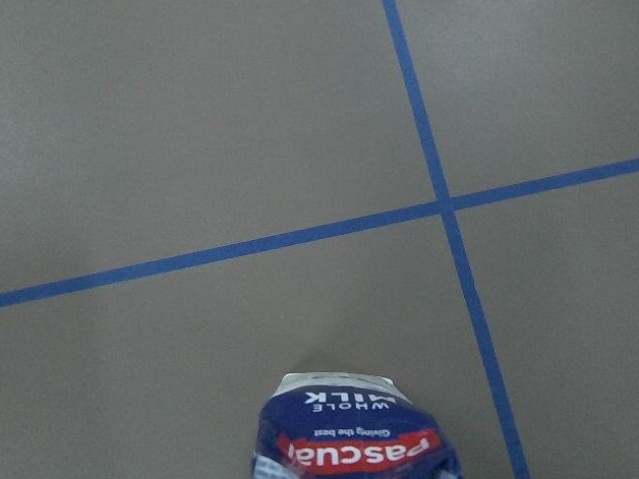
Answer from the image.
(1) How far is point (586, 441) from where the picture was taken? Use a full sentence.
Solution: Point (586, 441) appears at a camera distance of 0.313 metres.
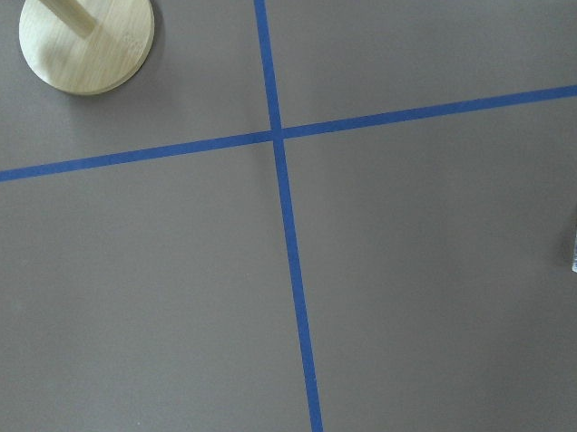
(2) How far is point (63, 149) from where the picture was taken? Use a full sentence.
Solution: Point (63, 149) appears at a camera distance of 0.398 metres.
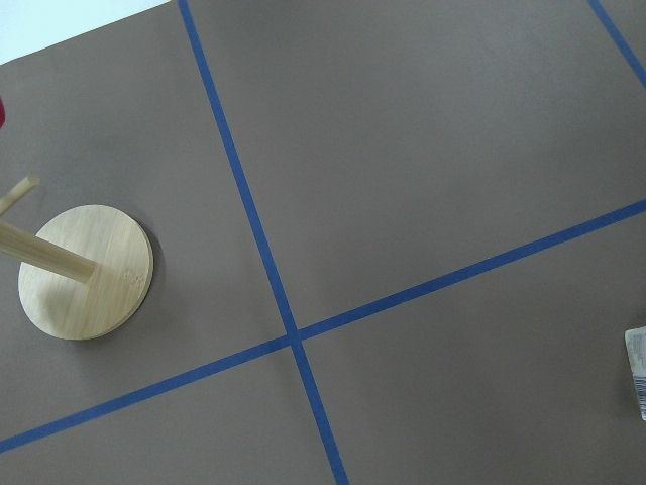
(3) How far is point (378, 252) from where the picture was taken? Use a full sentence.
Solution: Point (378, 252) appears at a camera distance of 0.428 metres.
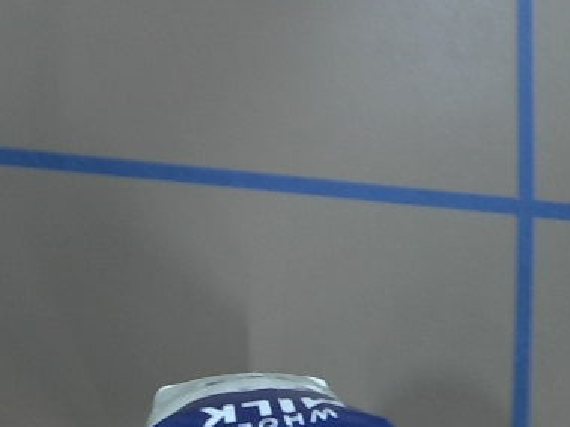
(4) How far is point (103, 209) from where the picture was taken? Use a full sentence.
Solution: Point (103, 209) appears at a camera distance of 0.375 metres.
